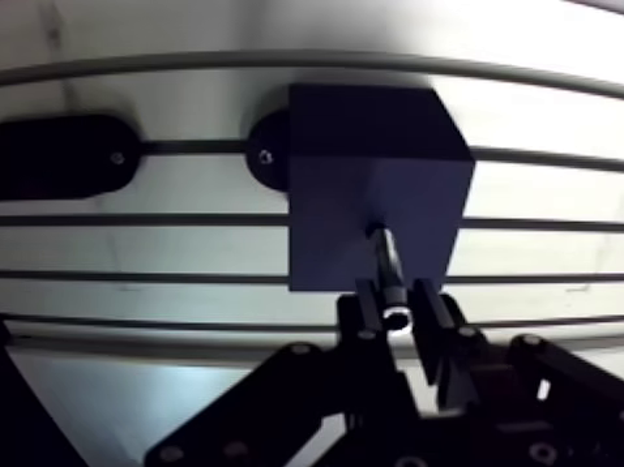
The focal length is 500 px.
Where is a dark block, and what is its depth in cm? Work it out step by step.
Pixel: (368, 157)
Edge pixels: (289, 187), (469, 190)
Apparent size = sqrt((469 - 289)^2 + (190 - 187)^2) = 180 px
Real size ≈ 7.4 cm
Distance from the camera = focal length * real size / apparent size = 500 * 7.4 / 180 = 20.6 cm
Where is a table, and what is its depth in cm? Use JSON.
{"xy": [616, 196], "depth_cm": 28.4}
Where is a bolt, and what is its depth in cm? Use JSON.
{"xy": [385, 265], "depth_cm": 18.0}
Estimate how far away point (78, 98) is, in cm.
23.8
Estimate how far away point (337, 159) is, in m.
0.19
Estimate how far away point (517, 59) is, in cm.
22.6
